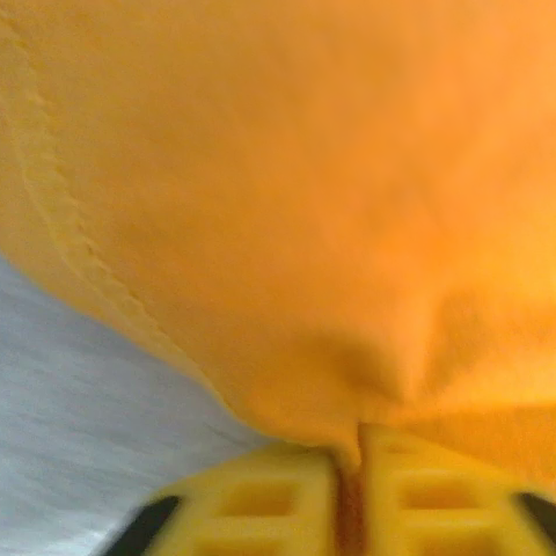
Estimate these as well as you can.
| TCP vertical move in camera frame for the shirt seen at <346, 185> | up |
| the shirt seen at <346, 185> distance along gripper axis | 0.4 inches |
